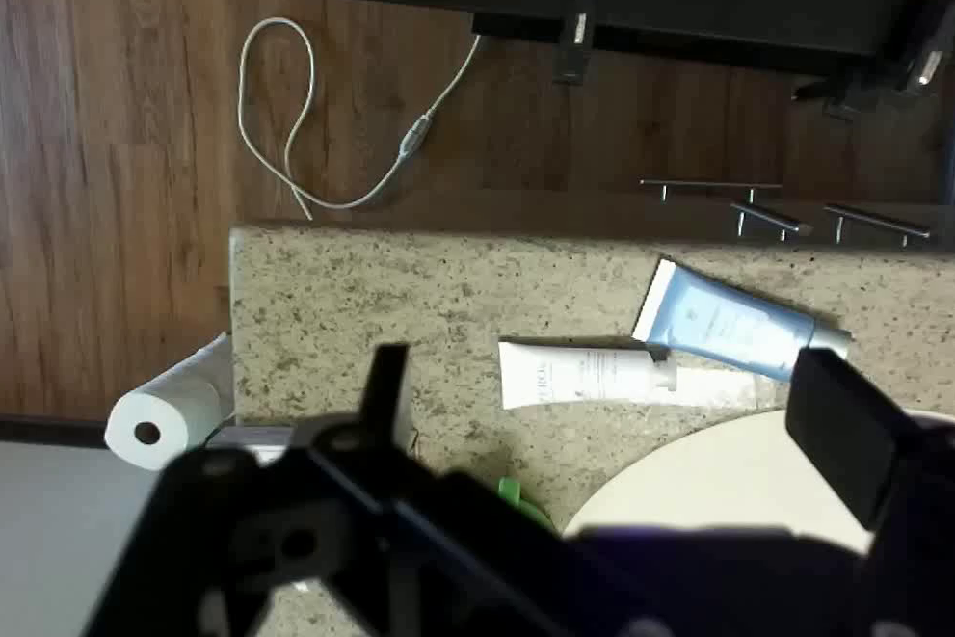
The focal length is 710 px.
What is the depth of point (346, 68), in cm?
120.4
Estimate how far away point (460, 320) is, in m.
0.471
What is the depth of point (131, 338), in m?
1.389
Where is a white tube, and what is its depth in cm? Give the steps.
Position in the image: (551, 375)
Endpoints: (501, 375), (673, 375)
Size in pixels = 673 - 501 = 172 px
True size ≈ 10.8 cm
Distance = focal length · true size / size in pixels = 710 · 10.8 / 172 = 44.6 cm
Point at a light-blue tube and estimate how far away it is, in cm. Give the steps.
Position in the image: (702, 317)
Endpoints: (731, 365), (756, 298)
Size in pixels = √((756 - 731)² + (365 - 298)²) = 72 px
True size ≈ 4.4 cm
Distance = focal length · true size / size in pixels = 710 · 4.4 / 72 = 43.4 cm
